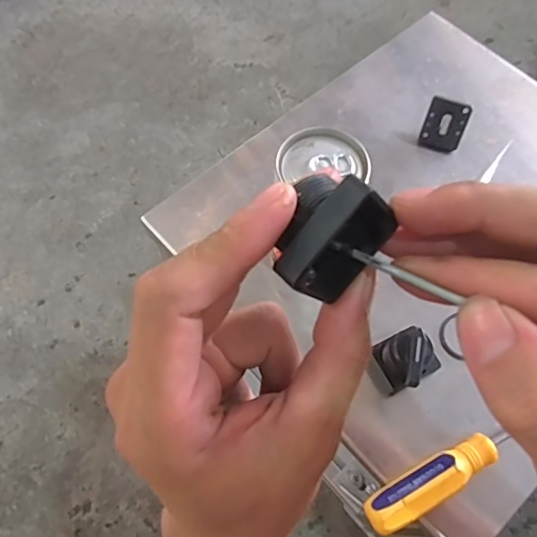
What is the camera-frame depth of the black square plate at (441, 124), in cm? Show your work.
Opposite edges: (454, 101), (435, 151)
Actual size across the line of sight ≈ 4.2 cm
Size in pixels = √((454 − 435)² + (151 − 101)²) = 53 px
Focal length ≈ 530 px
Distance from the camera = focal length × actual size / size in pixels = 530 × 4.2 / 53 = 42.0 cm
